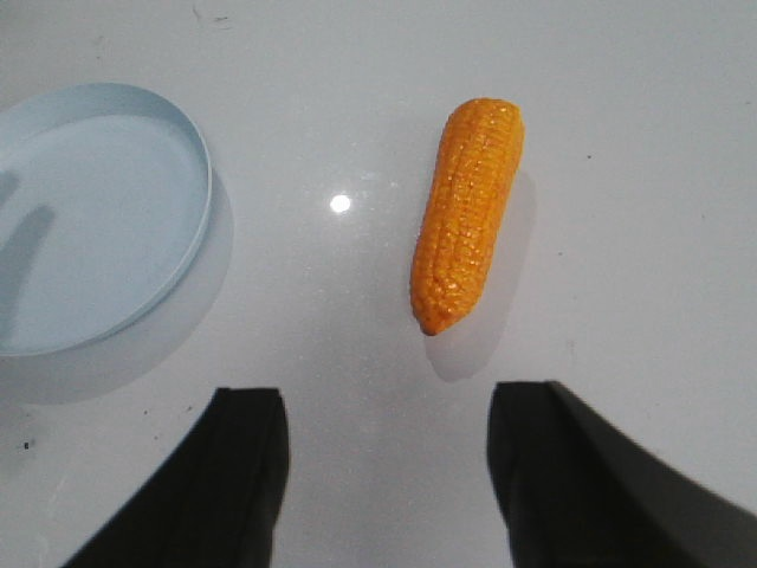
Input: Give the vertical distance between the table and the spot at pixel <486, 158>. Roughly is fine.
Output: Approx. 44 mm.
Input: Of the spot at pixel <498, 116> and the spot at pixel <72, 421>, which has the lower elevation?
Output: The spot at pixel <72, 421>.
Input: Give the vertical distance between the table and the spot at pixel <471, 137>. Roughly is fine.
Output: Approx. 45 mm.
